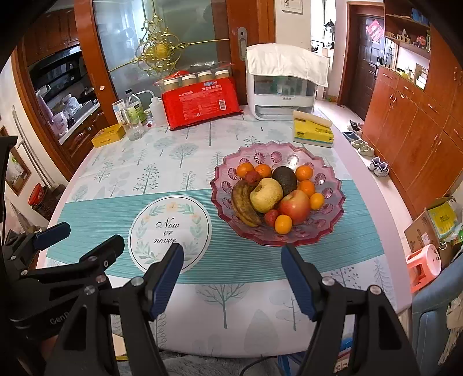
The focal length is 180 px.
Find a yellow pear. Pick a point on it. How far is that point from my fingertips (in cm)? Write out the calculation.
Where the fingertips would meet: pixel (233, 247), depth ≈ 12.9 cm
Yellow pear: pixel (266, 195), depth ≈ 33.2 cm
Ahead = object depth − fingertip depth = 33.2 − 12.9 = 20.3 cm
Right of the fingertips ≈ 6.5 cm
Down from the fingertips ≈ -4.3 cm
Distance = √(ahead² + right² + down²) = √(20.3² + 6.5² + (-4.3)²) = 21.7 cm
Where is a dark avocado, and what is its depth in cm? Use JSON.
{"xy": [285, 179], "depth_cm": 36.7}
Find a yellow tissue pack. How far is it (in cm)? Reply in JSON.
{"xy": [312, 132], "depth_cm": 48.6}
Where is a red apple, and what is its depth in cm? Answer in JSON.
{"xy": [295, 207], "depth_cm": 31.3}
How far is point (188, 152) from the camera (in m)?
0.536
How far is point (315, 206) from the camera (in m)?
0.330
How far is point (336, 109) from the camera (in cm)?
234.1
